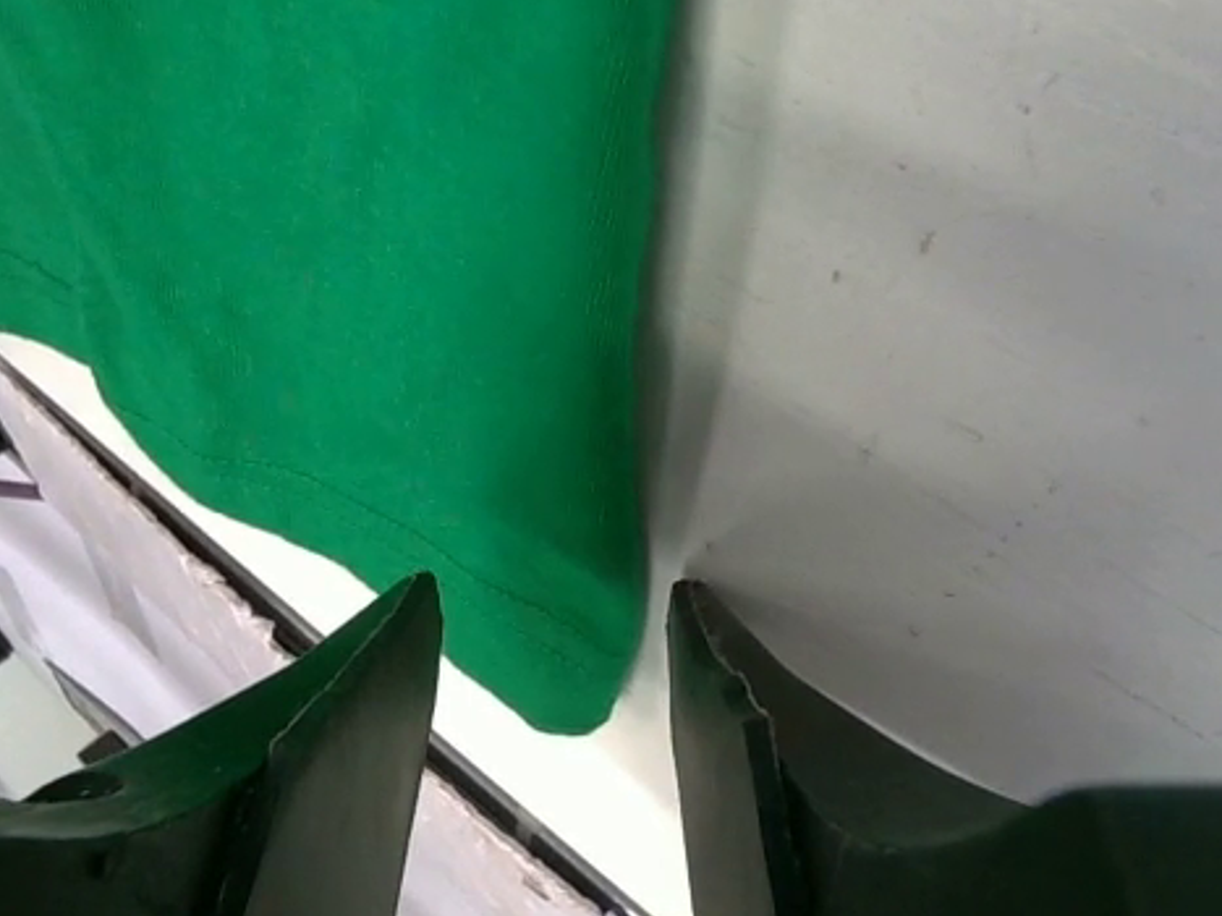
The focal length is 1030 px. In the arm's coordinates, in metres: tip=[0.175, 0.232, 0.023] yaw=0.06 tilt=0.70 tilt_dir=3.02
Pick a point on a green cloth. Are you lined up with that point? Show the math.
Green cloth: at (278, 119)
Spot straight below the gripper: (581, 576)
Error right in the picture ≈ -0.046 m
Error up in the picture ≈ 0.059 m
Picture right, in the arm's axes = (cos(yaw), sin(yaw)) = (cos(0.06), sin(0.06)) = (0.998, 0.060)
Picture up, in the arm's axes = (-sin(yaw), cos(yaw)) = (-0.060, 0.998)
Move = error right · picture right + error up · picture up = -0.046 · (0.998, 0.060) + 0.059 · (-0.060, 0.998) = (-0.049, 0.056) m
Target = tip + move = (0.175, 0.232) + (-0.049, 0.056) = (0.126, 0.288) m
Length of the move = √((-0.049)² + 0.056²) = 0.074 m
Lined up (within 0.02 m)? 0.074 ≥ 0.02, so no
